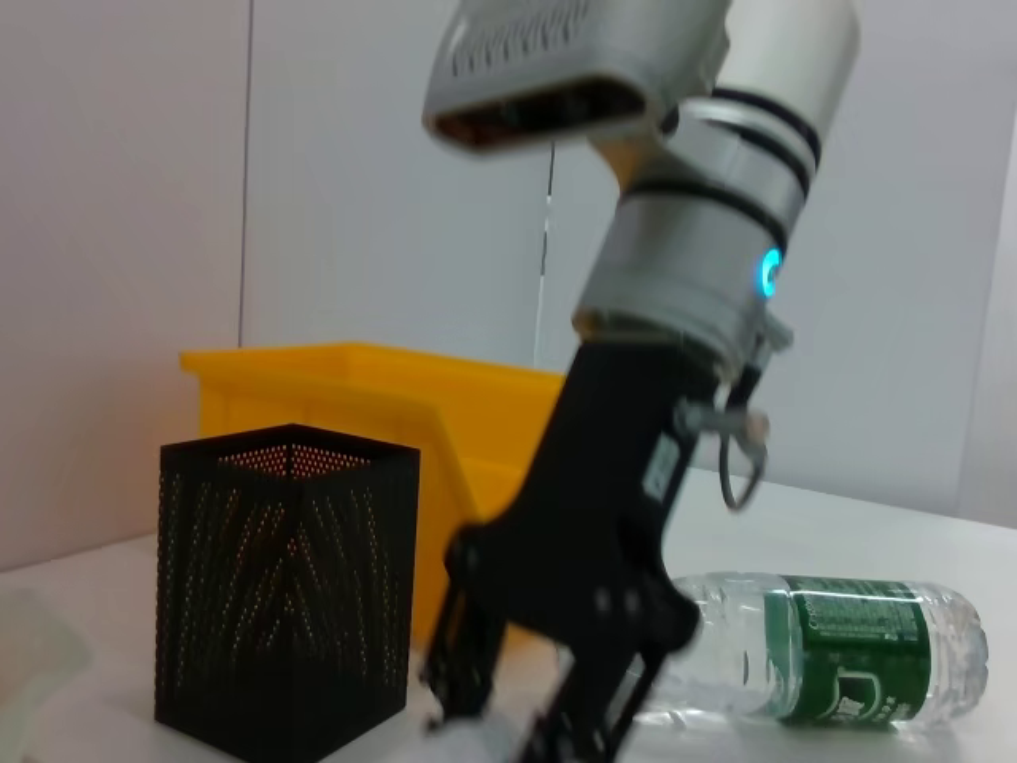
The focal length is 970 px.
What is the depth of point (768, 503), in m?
0.792
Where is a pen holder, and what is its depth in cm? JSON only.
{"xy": [288, 577], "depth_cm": 33.3}
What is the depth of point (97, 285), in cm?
54.0
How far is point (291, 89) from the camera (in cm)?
64.5
